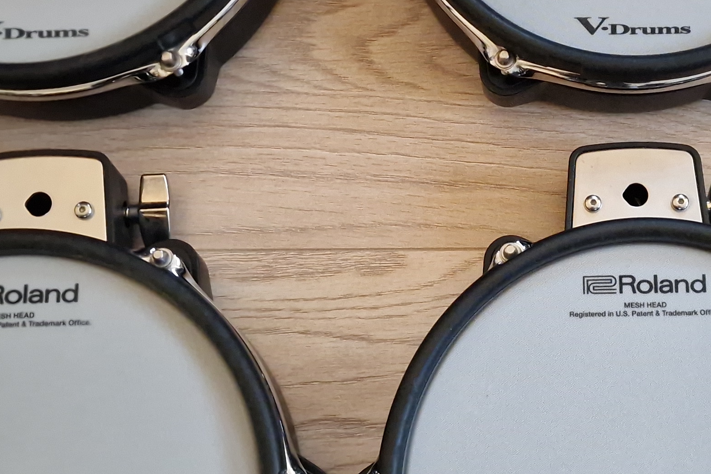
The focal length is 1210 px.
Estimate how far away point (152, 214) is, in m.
0.643
